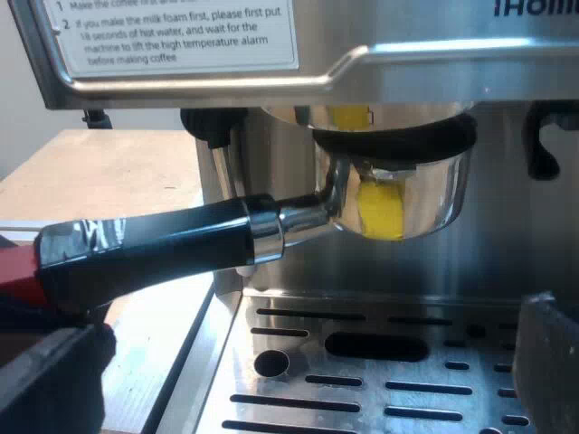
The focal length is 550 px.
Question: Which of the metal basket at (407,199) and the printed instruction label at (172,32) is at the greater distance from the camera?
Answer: The metal basket.

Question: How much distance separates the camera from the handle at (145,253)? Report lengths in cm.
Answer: About 19.3 cm.

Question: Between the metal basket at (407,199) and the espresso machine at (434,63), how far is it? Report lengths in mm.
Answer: About 67 mm.

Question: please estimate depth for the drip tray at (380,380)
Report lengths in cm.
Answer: About 28.6 cm.

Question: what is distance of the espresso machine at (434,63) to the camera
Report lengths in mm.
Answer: About 146 mm.

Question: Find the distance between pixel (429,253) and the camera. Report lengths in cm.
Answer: About 31.9 cm.

